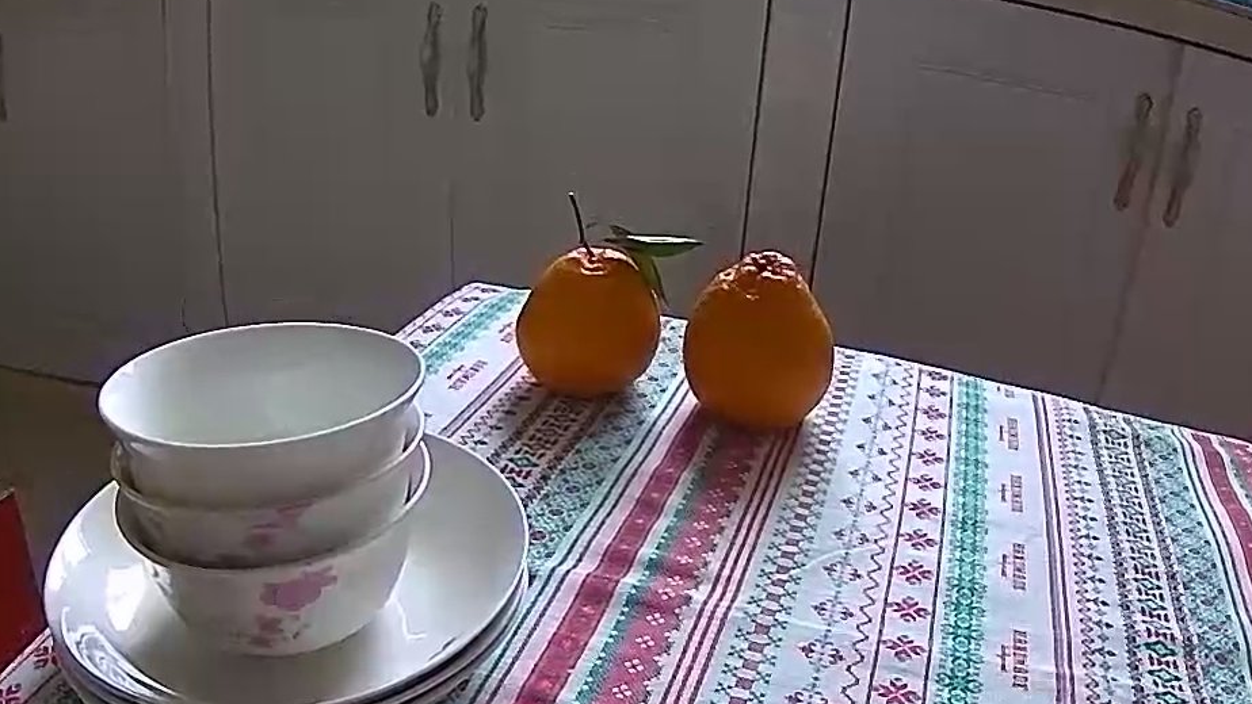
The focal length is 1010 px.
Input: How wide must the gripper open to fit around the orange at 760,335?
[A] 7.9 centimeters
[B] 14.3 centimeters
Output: A
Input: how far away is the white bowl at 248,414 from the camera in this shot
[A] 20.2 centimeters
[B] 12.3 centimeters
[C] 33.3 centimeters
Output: C
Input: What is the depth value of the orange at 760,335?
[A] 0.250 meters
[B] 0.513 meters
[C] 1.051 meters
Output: B
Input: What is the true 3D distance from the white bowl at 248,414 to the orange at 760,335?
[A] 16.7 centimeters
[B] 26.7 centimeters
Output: B
